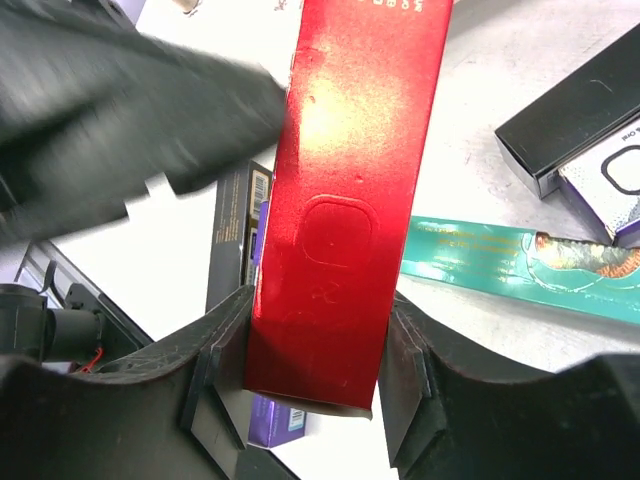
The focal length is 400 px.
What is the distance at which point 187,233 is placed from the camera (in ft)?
1.48

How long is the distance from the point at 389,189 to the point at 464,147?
218 millimetres

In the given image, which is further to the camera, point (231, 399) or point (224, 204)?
point (224, 204)

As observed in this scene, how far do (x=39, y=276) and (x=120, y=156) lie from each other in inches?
26.29

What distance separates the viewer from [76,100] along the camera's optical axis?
8.9cm

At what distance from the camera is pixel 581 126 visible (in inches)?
8.42

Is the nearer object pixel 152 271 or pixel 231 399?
pixel 231 399

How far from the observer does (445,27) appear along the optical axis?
0.10 m

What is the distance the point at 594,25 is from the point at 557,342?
8.44 inches

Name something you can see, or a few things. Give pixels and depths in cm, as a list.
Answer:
- teal carton (510, 265): 21.7 cm
- red toothpaste (345, 180): 10.6 cm

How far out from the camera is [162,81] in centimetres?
9.0

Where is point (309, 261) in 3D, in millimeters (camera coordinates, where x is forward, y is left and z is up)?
(109, 2, -6)

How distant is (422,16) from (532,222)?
201 mm

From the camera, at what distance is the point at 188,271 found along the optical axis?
435 mm

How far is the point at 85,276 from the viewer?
21.84 inches

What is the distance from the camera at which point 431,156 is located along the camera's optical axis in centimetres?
30.9

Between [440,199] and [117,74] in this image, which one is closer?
[117,74]

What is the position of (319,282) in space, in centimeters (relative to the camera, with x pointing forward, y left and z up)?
(10.9, 0.0, -1.2)
